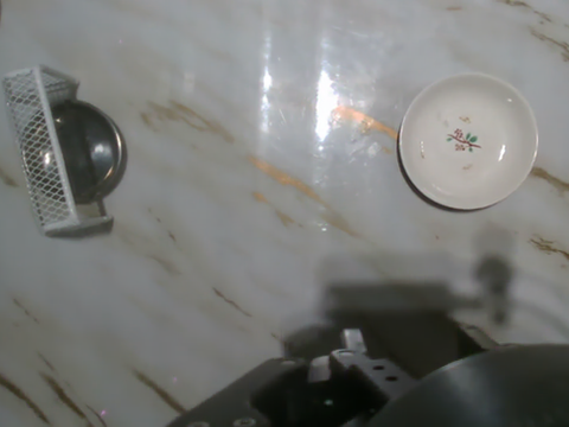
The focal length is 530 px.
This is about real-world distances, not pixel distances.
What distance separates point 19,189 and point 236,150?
0.176 meters

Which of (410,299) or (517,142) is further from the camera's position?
(410,299)

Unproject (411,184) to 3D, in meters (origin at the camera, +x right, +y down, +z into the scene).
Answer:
(0.101, -0.023, 0.419)

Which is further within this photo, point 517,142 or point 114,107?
point 114,107

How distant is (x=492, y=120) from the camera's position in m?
0.403

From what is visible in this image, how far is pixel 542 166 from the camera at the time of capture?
16.15 inches

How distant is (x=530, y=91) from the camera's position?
0.407 m

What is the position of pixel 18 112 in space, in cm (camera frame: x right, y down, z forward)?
(-18.4, -7.0, 38.7)

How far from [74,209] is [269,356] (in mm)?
186

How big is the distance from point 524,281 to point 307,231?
0.177m

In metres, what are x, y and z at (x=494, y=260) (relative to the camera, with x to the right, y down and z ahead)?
(0.167, 0.037, 0.417)

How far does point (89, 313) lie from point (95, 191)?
0.324 feet

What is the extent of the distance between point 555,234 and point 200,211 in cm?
28.2

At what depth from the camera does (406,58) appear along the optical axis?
1.357 feet

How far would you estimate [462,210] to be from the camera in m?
0.417

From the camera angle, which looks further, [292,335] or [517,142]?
[292,335]

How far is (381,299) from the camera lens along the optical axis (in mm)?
426

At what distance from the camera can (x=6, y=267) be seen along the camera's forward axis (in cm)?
44.9

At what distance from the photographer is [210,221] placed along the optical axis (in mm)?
434

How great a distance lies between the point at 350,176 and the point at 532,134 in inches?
5.53

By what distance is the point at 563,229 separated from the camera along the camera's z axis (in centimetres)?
41.2
